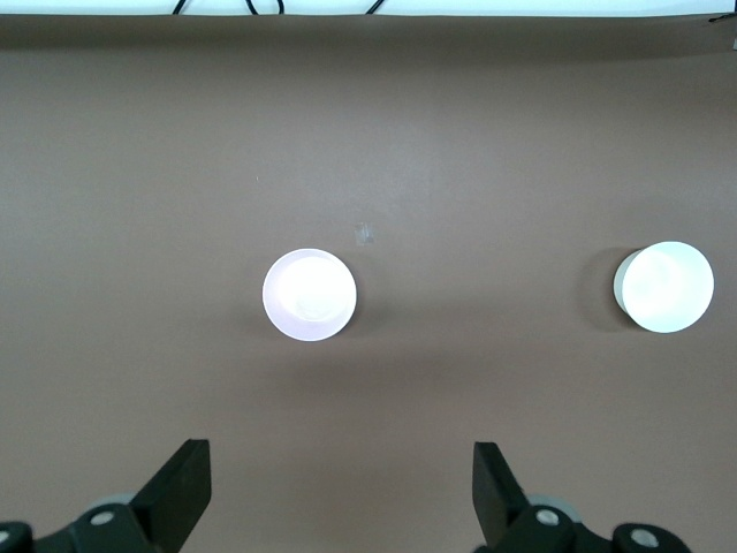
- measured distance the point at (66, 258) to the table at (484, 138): 0.589 m
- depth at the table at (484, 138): 0.590 m
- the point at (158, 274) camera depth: 0.608 m
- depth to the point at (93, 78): 0.582 m
